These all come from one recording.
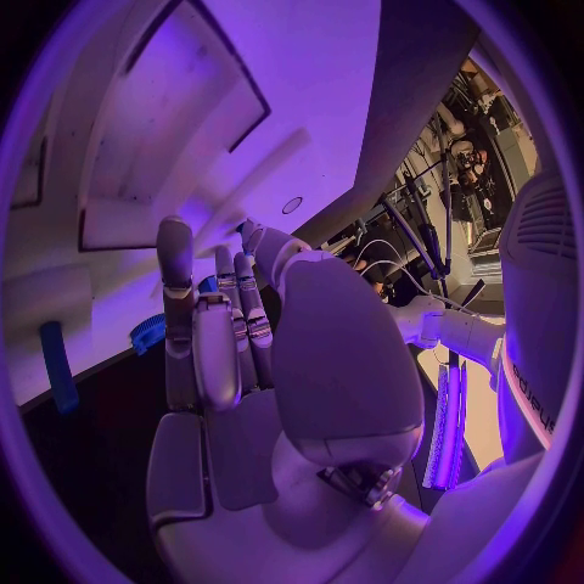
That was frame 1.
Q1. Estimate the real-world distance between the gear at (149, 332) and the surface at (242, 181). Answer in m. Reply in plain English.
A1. About 0.204 m.

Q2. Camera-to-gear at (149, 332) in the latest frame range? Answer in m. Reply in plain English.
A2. That's 0.172 m.

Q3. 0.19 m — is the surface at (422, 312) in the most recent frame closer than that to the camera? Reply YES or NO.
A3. NO.

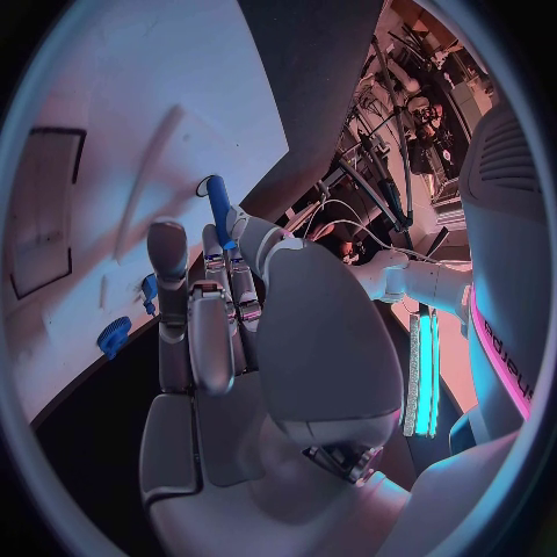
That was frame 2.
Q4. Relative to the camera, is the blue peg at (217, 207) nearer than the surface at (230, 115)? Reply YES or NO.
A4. NO.

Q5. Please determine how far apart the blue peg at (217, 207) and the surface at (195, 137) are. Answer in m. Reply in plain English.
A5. I get 0.048 m.

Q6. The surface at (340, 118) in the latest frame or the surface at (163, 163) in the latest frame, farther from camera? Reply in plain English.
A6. I think the surface at (340, 118) in the latest frame.

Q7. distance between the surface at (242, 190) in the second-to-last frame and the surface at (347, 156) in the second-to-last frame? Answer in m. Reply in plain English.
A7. Roughly 0.109 m.

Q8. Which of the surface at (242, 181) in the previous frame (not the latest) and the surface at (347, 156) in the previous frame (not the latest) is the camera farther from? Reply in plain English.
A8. The more distant is the surface at (347, 156) in the previous frame (not the latest).

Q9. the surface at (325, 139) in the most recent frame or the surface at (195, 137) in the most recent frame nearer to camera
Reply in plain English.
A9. It looks like the surface at (195, 137) in the most recent frame is nearer.

